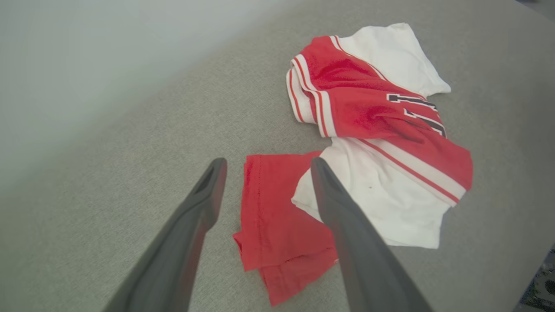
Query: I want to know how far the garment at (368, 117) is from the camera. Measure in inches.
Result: 8.6 inches
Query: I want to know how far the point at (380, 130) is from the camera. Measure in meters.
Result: 0.212 meters
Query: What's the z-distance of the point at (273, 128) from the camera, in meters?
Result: 0.279 meters
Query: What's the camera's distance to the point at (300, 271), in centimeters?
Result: 20.4 centimeters
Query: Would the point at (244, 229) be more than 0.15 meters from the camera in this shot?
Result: yes
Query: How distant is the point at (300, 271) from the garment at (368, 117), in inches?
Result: 6.6 inches
